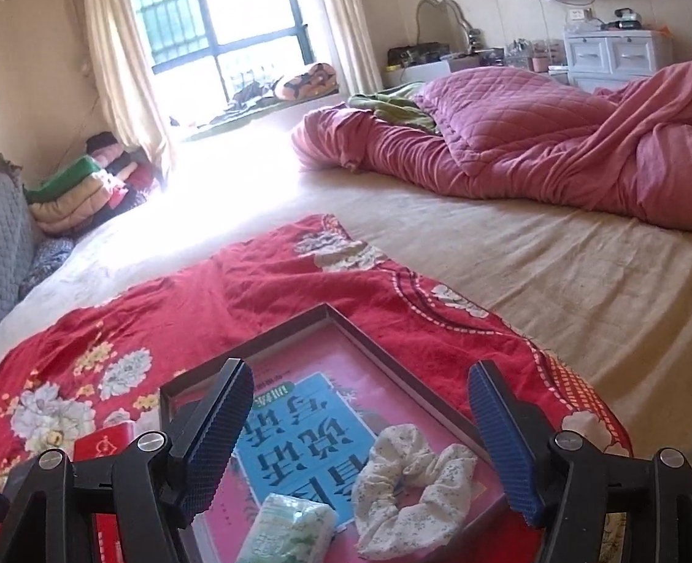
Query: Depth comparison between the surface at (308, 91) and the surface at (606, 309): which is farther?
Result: the surface at (308, 91)
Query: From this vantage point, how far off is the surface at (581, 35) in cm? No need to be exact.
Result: approximately 133 cm
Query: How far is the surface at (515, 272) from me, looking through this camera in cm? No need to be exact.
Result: approximately 43 cm
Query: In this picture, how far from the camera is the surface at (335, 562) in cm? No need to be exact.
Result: approximately 21 cm
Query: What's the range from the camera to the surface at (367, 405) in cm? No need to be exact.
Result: approximately 33 cm
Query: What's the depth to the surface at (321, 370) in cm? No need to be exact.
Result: approximately 39 cm
